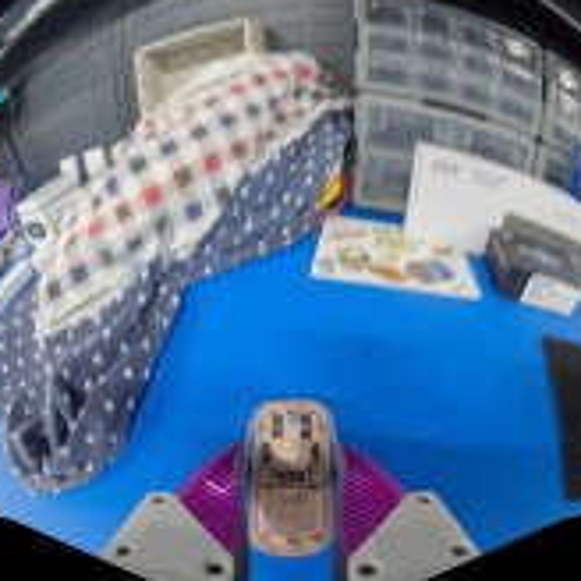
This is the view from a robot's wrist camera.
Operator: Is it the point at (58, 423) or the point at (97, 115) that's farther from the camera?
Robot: the point at (97, 115)
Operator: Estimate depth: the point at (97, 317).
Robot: I'd estimate 271 millimetres.
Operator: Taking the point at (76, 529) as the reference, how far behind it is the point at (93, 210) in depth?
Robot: Around 142 millimetres deeper.
